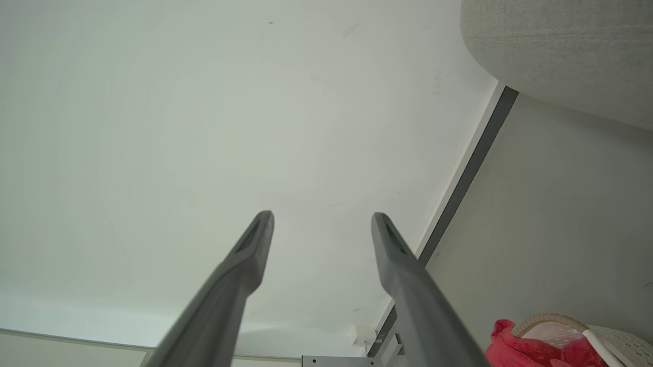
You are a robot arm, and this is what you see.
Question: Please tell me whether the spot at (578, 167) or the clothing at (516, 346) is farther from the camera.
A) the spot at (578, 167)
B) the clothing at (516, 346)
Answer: A)

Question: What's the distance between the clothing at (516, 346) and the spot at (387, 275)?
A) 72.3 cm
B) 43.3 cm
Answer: B)

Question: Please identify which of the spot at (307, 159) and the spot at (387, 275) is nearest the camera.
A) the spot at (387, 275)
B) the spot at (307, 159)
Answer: A)

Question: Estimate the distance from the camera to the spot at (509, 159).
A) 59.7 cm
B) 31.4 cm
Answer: A)

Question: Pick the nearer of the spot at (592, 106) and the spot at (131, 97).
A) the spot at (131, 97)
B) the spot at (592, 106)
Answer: B)

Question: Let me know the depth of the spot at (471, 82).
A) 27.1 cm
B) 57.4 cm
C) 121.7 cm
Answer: B)

